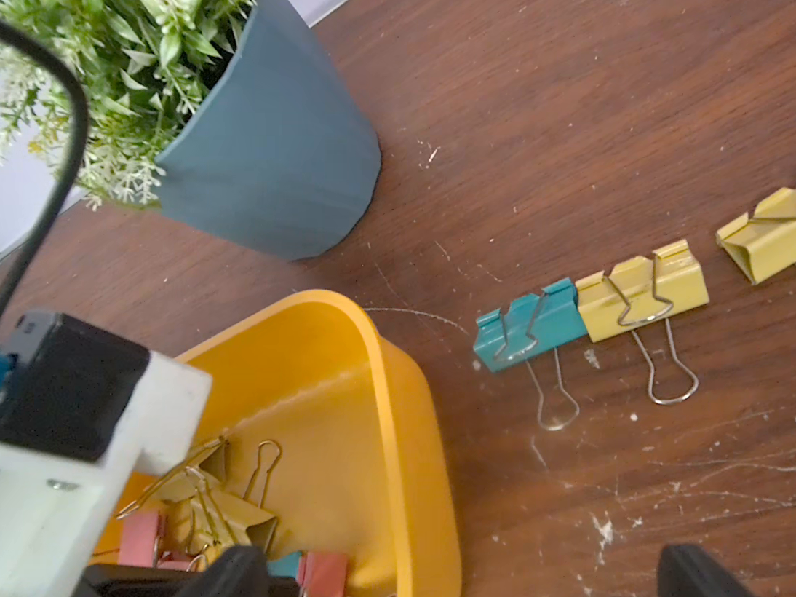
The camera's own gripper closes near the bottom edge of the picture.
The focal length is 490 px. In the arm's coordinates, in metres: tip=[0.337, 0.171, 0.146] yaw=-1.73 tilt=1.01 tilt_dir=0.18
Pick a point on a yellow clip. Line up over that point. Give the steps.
Yellow clip: at (653, 287)
Spot straight below the gripper: (596, 569)
Offset right in the picture ≈ 0.042 m
Offset up in the picture ≈ 0.100 m
Picture right, in the arm's axes = (cos(yaw), sin(yaw)) = (cos(-1.73), sin(-1.73)) = (-0.159, -0.987)
Picture up, in the arm's axes = (-sin(yaw), cos(yaw)) = (0.987, -0.159)
Move = offset right × picture right + offset up × picture up = 0.042 × (-0.159, -0.987) + 0.100 × (0.987, -0.159) = (0.092, -0.057) m
Goal = tip + move = (0.337, 0.171) + (0.092, -0.057) = (0.429, 0.114) m
Distance to move = √(0.092² + (-0.057)²) = 0.108 m
Lined up before the move (within 0.02 m)? 0.108 ≥ 0.02, so no
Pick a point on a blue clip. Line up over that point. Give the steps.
Blue clip: at (542, 321)
Spot straight below the gripper: (596, 569)
Offset right in the picture ≈ -0.006 m
Offset up in the picture ≈ 0.094 m
Picture right, in the arm's axes = (cos(yaw), sin(yaw)) = (cos(-1.73), sin(-1.73)) = (-0.159, -0.987)
Picture up, in the arm's axes = (-sin(yaw), cos(yaw)) = (0.987, -0.159)
Move = offset right × picture right + offset up × picture up = -0.006 × (-0.159, -0.987) + 0.094 × (0.987, -0.159) = (0.094, -0.009) m
Goal = tip + move = (0.337, 0.171) + (0.094, -0.009) = (0.431, 0.162) m
Distance to move = √(0.094² + (-0.009)²) = 0.094 m
Lined up before the move (within 0.02 m)? 0.094 ≥ 0.02, so no
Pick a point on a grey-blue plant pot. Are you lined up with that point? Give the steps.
Grey-blue plant pot: at (270, 167)
Spot straight below the gripper: (596, 569)
Offset right in the picture ≈ -0.118 m
Offset up in the picture ≈ 0.167 m
Picture right, in the arm's axes = (cos(yaw), sin(yaw)) = (cos(-1.73), sin(-1.73)) = (-0.159, -0.987)
Picture up, in the arm's axes = (-sin(yaw), cos(yaw)) = (0.987, -0.159)
Move = offset right × picture right + offset up × picture up = -0.118 × (-0.159, -0.987) + 0.167 × (0.987, -0.159) = (0.184, 0.090) m
Goal = tip + move = (0.337, 0.171) + (0.184, 0.090) = (0.521, 0.261) m
Distance to move = √(0.184² + 0.090²) = 0.205 m
Lined up (within 0.02 m)? 0.205 ≥ 0.02, so no
